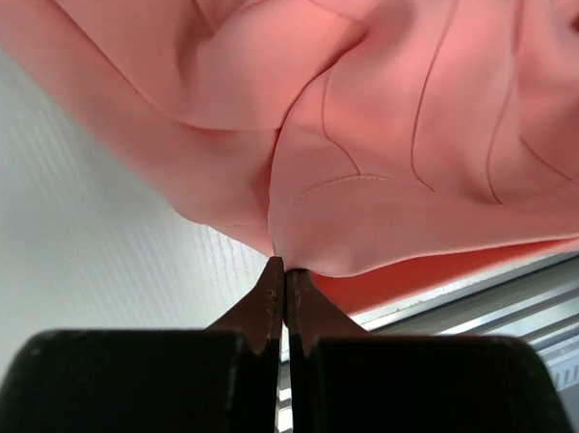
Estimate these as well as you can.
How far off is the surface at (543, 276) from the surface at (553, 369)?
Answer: Estimated: 10.4 cm.
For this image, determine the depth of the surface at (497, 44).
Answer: That's 17.5 cm.
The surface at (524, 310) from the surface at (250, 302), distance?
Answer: Around 30.7 cm, point to point.
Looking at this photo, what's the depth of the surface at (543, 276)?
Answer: 31.6 cm.
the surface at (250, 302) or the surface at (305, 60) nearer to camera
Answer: The surface at (250, 302) is nearer.
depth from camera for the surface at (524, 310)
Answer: 31.3 cm.
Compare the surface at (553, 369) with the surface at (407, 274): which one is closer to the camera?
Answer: Going with the surface at (407, 274).
